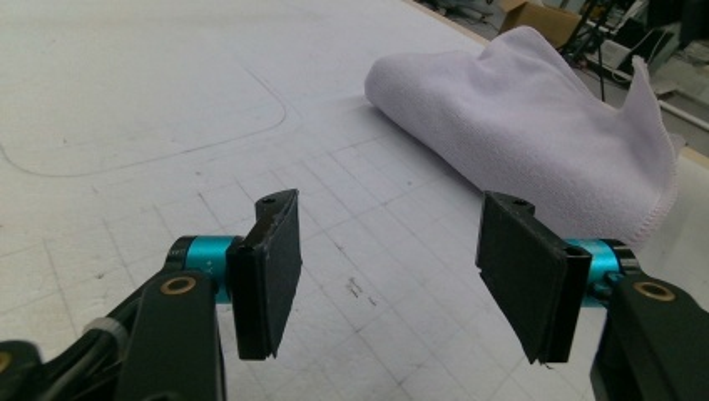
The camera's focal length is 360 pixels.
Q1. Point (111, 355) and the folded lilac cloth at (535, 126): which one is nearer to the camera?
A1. point (111, 355)

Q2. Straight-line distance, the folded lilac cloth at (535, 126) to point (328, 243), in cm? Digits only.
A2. 14.4

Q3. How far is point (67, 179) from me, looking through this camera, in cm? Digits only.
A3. 15.9

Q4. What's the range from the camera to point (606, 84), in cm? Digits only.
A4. 258.1

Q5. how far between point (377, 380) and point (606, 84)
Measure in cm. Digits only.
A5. 316.8

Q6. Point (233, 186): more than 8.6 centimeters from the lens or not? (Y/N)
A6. Y

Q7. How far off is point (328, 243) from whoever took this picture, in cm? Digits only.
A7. 16.9

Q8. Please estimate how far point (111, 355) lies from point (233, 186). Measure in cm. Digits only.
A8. 12.5

